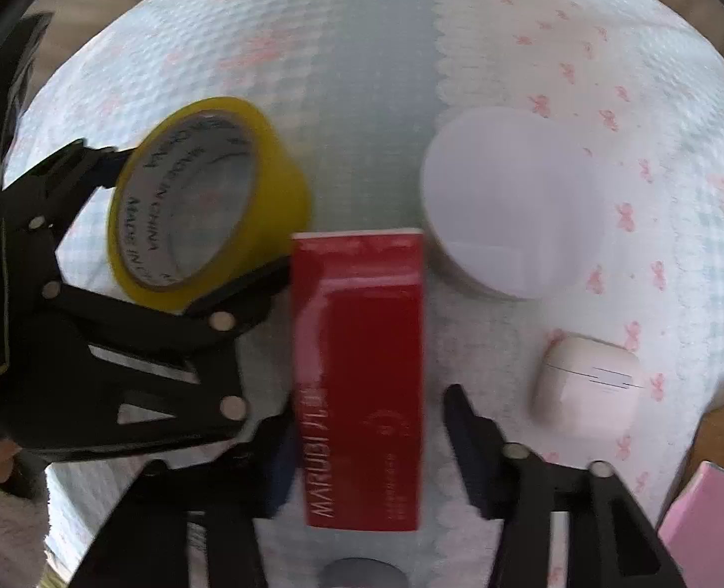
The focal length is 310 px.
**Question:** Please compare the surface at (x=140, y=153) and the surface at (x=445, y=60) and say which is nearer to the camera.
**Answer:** The surface at (x=140, y=153)

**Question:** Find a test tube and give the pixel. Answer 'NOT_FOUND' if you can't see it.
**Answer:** NOT_FOUND

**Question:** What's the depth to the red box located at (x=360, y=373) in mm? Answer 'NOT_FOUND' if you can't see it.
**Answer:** 85 millimetres

